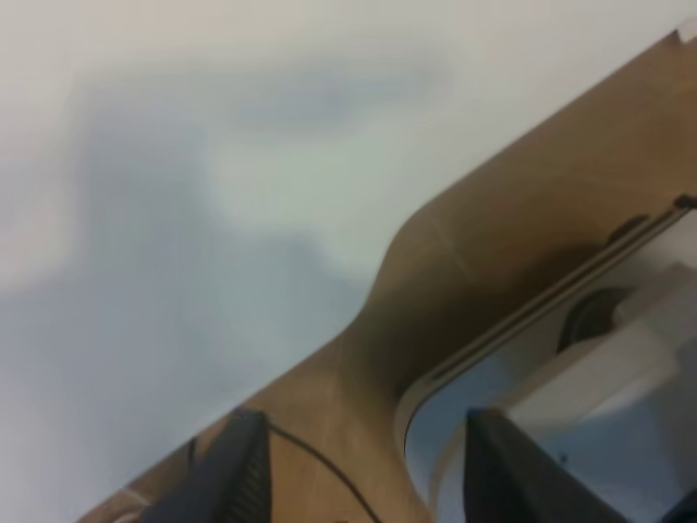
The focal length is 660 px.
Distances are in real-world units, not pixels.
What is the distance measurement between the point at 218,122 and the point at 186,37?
3.7 cm

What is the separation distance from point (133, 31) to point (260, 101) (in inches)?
2.30

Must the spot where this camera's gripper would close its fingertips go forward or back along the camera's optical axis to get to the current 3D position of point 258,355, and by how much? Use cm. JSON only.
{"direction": "forward", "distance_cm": 15.8}

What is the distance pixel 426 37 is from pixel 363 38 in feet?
0.090

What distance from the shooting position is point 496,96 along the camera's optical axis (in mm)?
285

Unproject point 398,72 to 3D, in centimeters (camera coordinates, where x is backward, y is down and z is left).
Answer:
(-28.2, -8.2, -1.9)

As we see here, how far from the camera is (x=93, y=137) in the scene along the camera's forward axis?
27.6 cm

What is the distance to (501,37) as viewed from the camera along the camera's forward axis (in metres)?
0.288

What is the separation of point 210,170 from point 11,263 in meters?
0.090

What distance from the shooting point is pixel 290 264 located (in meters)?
0.282

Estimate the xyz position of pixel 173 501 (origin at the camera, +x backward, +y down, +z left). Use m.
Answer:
(-0.090, 0.032, 0.024)

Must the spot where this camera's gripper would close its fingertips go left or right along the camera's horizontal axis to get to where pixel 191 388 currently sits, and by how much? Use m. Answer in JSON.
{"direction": "left", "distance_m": 0.072}

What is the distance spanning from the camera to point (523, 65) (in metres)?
0.287

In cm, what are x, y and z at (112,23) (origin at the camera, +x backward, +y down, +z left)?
(-27.4, -9.9, 9.9)

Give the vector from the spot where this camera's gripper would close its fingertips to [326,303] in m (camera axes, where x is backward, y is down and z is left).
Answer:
(-0.159, -0.014, 0.015)

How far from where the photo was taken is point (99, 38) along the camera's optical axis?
10.79 inches

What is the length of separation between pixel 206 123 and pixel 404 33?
0.304 ft

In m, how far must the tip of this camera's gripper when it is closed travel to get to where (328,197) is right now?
0.169

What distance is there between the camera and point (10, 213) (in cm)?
27.5

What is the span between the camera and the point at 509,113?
0.933 feet

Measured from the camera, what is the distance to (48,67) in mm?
273

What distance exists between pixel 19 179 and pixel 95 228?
0.118ft
